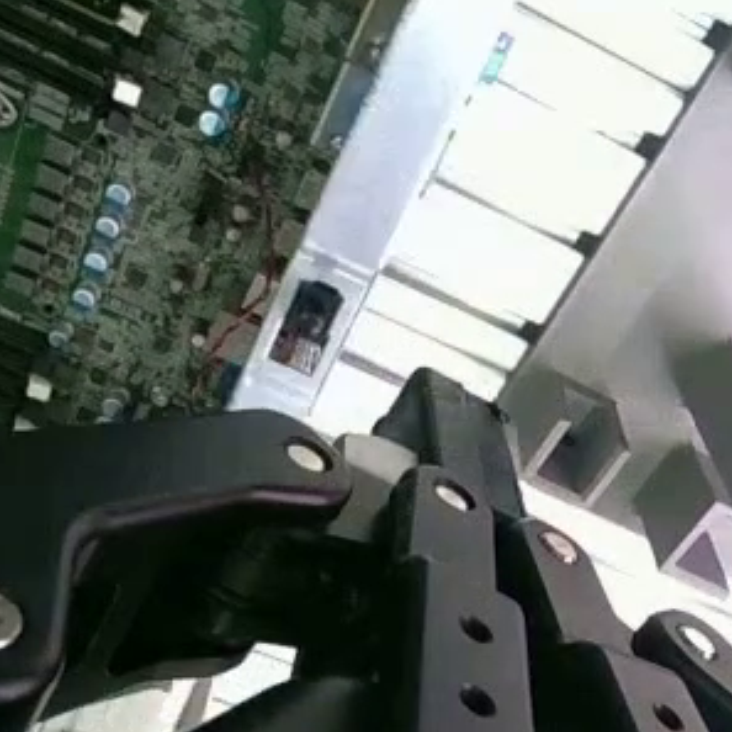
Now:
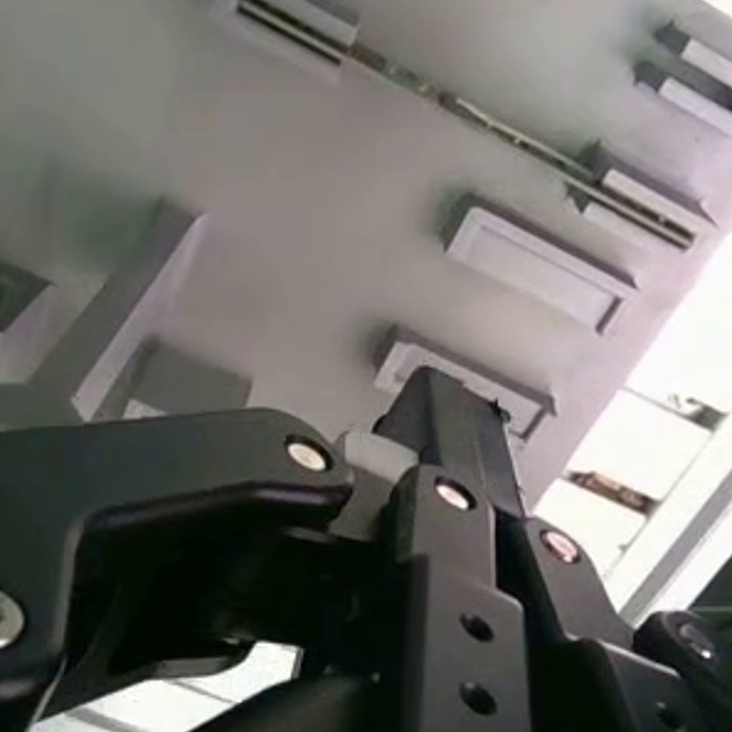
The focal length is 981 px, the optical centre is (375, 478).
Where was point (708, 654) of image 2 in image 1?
on the gripper
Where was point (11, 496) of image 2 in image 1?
on the gripper
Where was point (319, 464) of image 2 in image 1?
on the gripper
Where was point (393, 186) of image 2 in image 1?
out of view
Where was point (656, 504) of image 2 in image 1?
out of view
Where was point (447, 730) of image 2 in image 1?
on the gripper
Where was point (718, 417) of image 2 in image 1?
out of view
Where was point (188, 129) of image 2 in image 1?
out of view
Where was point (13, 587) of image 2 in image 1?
on the gripper
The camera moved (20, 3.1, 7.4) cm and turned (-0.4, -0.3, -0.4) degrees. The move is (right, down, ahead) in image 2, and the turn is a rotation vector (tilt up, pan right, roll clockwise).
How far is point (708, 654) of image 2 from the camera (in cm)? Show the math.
In image 1: it moves with the camera, so can't triangulate
Depth ≈ 12.1 cm
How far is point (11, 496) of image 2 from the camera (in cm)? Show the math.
In image 1: it moves with the camera, so can't triangulate
Depth ≈ 8.7 cm
